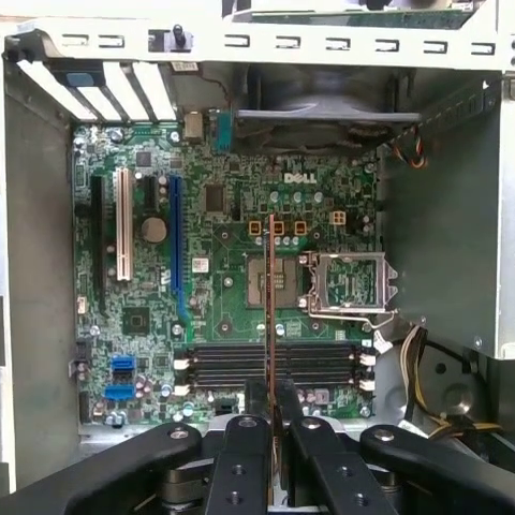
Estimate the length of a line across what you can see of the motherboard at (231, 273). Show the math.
Real size ≈ 24.3 cm
Opposite edges: (75, 273), (382, 273)
Size in pixels = 382 - 75 = 307 px
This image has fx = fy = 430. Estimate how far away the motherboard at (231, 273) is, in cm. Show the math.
Distance = focal length * real size / size in pixels = 430 * 24.3 / 307 = 34.0 cm
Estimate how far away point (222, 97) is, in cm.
27.4
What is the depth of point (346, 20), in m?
0.280
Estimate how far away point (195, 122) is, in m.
0.313
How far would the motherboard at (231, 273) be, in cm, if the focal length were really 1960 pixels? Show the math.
Distance = focal length * real size / size in pixels = 1960 * 24.3 / 307 = 155.1 cm
